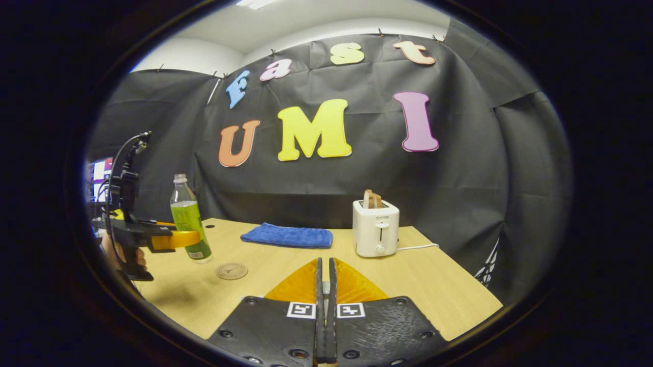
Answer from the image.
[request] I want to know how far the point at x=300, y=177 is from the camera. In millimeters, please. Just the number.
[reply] 692
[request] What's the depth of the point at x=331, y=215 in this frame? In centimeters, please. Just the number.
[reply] 67.6
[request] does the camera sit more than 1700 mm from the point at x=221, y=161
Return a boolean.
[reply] False
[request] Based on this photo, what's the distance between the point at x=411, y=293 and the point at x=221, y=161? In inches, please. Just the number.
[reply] 42.4
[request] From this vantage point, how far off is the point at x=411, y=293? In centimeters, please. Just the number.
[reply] 23.3
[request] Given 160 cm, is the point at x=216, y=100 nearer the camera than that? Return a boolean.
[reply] True
